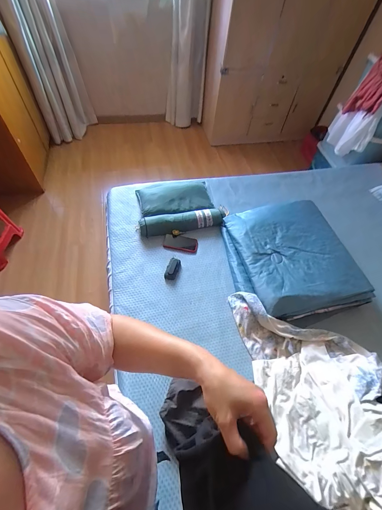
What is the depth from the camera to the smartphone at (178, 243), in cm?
119.1
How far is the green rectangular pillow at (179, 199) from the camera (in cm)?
130.0
